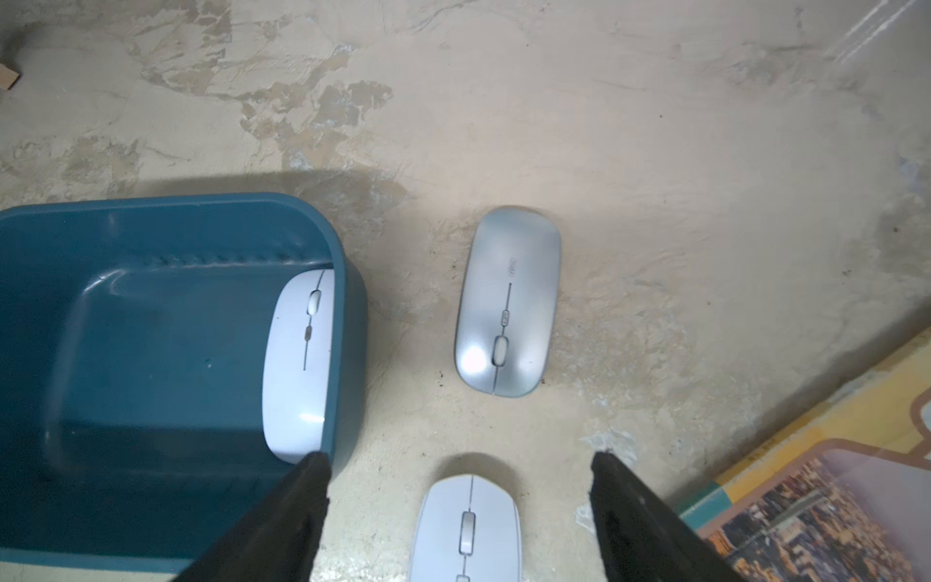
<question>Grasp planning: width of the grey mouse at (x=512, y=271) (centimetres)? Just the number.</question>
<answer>5.6</answer>
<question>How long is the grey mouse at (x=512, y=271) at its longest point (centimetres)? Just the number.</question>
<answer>11.0</answer>
